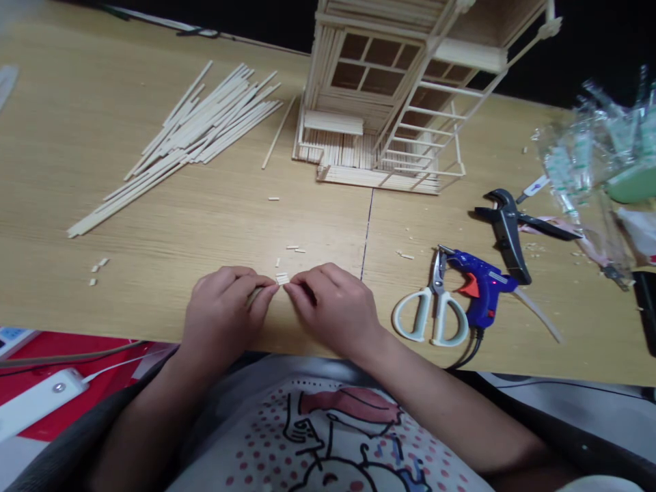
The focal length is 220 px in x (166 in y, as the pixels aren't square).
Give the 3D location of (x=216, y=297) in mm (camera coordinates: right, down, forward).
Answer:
(-104, 63, 190)

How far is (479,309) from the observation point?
298 millimetres

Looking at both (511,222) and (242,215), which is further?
(511,222)

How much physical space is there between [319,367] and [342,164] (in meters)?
0.39

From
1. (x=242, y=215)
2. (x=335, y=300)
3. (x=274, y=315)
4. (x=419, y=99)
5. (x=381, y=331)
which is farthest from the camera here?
(x=419, y=99)

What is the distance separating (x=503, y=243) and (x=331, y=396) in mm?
355

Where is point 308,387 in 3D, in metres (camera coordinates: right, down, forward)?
(-0.023, 0.208, 0.235)

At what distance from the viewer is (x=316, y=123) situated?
1.007ft

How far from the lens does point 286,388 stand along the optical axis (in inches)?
9.05

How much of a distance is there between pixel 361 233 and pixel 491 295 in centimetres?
19.8

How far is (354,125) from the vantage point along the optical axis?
31.8cm

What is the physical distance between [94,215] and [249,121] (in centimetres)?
27.8

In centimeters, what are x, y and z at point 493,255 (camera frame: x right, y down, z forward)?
(24.9, 2.1, 34.8)

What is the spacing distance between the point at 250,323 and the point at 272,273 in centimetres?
8.2

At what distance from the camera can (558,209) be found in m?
0.40

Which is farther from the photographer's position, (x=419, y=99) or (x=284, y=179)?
(x=419, y=99)

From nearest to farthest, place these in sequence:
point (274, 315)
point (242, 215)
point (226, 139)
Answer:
point (274, 315), point (242, 215), point (226, 139)

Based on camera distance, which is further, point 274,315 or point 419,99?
point 419,99

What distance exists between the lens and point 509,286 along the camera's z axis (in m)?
0.31

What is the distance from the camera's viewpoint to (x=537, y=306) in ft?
1.10

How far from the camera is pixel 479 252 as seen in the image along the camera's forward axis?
345 mm

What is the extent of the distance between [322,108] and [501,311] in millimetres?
459

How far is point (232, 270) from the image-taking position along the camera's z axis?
0.726ft
